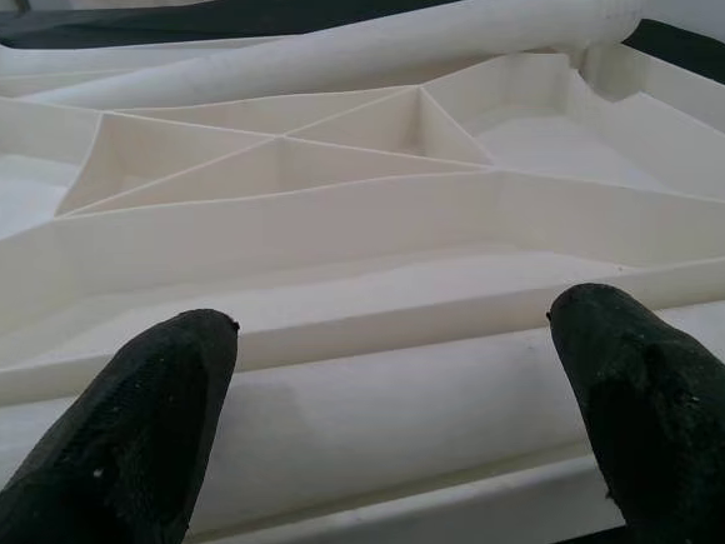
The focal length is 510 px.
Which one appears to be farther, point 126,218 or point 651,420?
point 126,218

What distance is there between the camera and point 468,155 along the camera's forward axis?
0.713 feet

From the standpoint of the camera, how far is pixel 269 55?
0.908 feet

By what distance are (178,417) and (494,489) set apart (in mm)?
68

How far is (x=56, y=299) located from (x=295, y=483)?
0.106 m

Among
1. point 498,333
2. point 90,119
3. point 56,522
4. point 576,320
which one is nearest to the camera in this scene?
point 56,522

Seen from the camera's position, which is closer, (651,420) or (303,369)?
(651,420)

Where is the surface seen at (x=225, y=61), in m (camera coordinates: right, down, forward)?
(-0.073, -0.113, 0.272)

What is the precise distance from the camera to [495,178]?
177 mm

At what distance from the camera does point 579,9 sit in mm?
300

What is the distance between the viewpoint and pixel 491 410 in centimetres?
11.3

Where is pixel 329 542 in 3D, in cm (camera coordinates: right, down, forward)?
(-0.7, 5.5, 10.5)

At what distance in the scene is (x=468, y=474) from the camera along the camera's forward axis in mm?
110

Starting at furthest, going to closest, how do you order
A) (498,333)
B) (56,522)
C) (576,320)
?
(498,333)
(576,320)
(56,522)

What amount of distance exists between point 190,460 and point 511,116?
0.299 metres

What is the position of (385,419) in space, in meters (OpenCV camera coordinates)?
(0.005, 0.032, 0.111)

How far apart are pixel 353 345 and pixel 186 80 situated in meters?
0.204

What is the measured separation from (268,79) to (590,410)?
250 mm

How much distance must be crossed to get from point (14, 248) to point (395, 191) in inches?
4.56

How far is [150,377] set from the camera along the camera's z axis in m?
0.071

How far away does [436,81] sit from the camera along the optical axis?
0.281 meters

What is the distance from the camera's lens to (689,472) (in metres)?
0.063

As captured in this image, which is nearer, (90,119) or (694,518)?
(694,518)
